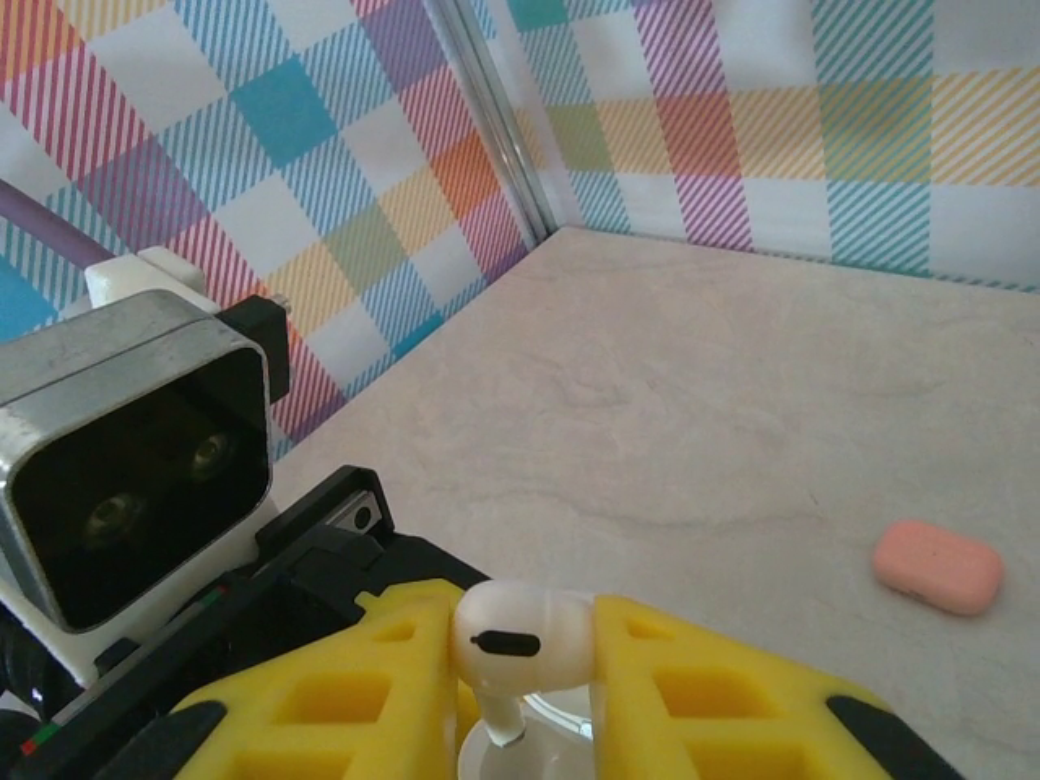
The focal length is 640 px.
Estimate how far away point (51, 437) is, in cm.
7.9
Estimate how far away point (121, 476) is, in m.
0.09
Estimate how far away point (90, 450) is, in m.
0.09
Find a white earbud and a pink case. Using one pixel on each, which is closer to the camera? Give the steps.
White earbud: at (522, 637), depth ≈ 8.3 cm
Pink case: at (927, 561), depth ≈ 36.0 cm
Compare the depths: 8.3 < 36.0
Closer: white earbud
